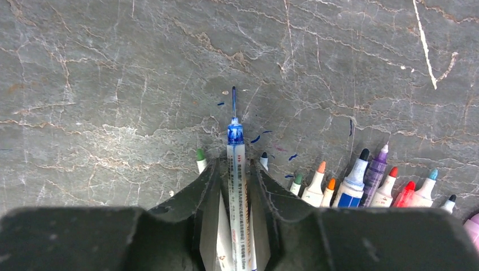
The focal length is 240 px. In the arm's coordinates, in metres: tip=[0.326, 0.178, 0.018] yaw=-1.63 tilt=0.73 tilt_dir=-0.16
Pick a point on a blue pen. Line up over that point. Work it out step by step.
Blue pen: pixel (235, 138)
Going straight down, the gripper lands at: (235, 163)
Offset right in the image ≈ 0.000 m
Offset up in the image ≈ 0.015 m
Image right, in the arm's axes = (cos(yaw), sin(yaw)) = (cos(-1.63), sin(-1.63)) = (-0.059, -0.998)
Image up, in the arm's axes = (-sin(yaw), cos(yaw)) = (0.998, -0.059)
Move = offset right * image right + offset up * image up = 0.000 * (-0.059, -0.998) + 0.015 * (0.998, -0.059) = (0.015, -0.001) m
Goal = tip + move = (0.326, 0.178) + (0.015, -0.001) = (0.341, 0.177) m
Distance to move = sqrt(0.015^2 + (-0.001)^2) = 0.015 m
Lined up before moving (within 0.02 m)? 0.015 < 0.02, so yes
